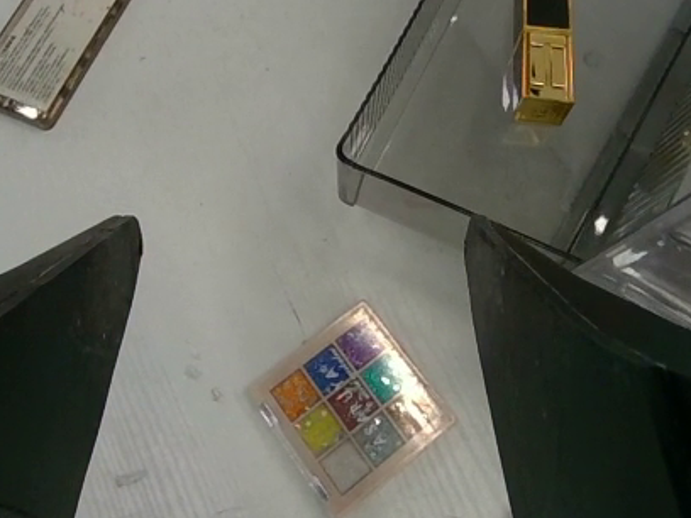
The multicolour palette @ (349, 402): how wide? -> 0.068 m
